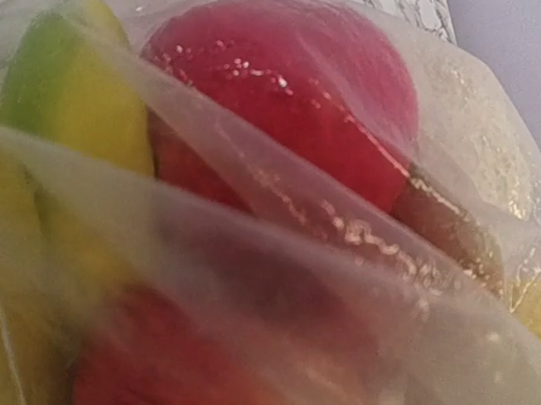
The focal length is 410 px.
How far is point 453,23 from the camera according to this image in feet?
1.450

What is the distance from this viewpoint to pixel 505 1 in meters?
0.397

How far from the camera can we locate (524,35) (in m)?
0.390

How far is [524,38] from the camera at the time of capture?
1.283ft

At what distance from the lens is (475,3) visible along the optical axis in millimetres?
421
